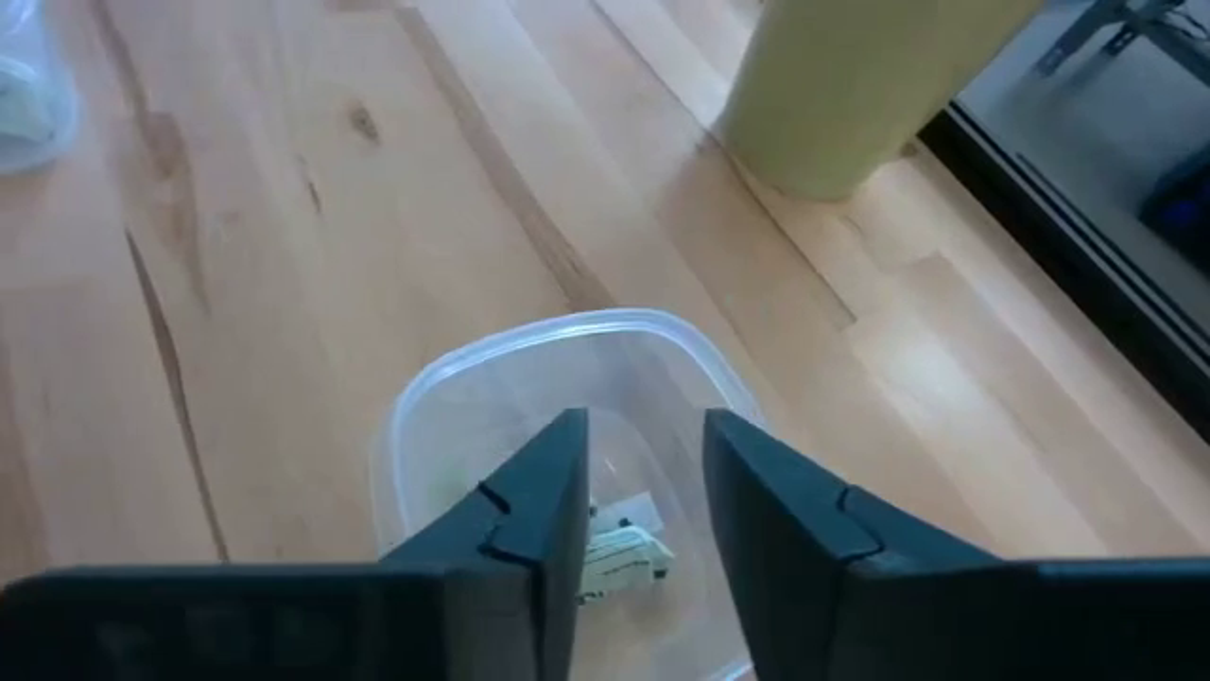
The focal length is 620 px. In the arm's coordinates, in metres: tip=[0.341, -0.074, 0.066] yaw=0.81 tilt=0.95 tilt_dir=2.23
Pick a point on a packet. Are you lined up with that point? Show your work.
Packet: pixel (617, 540)
Where the gripper would land if lowered straight down: (579, 552)
Error right in the picture ≈ 0.009 m
Error up in the picture ≈ 0.002 m
Picture right, in the arm's axes = (cos(yaw), sin(yaw)) = (cos(0.81), sin(0.81)) = (0.689, 0.724)
Picture up, in the arm's axes = (-sin(yaw), cos(yaw)) = (-0.724, 0.689)
Move = error right * picture right + error up * picture up = 0.009 * (0.689, 0.724) + 0.002 * (-0.724, 0.689) = (0.005, 0.008) m
New position = tip + move = (0.341, -0.074) + (0.005, 0.008) = (0.346, -0.066) m
Length of the move = sqrt(0.005^2 + 0.008^2) = 0.009 m
Lined up (within 0.02 m)? 0.009 < 0.02, so yes
